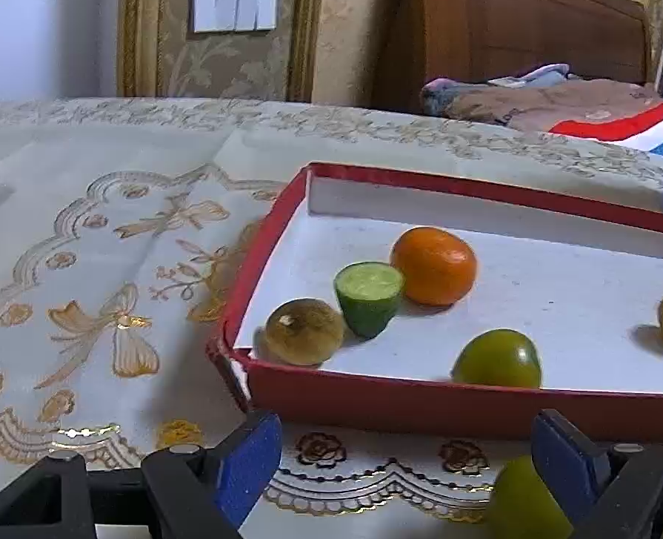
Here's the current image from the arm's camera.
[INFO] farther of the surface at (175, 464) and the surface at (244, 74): The surface at (244, 74)
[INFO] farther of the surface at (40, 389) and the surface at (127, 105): The surface at (127, 105)
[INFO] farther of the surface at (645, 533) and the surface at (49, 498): The surface at (49, 498)
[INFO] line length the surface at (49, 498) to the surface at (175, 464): 1 inch
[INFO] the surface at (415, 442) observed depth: 8 inches
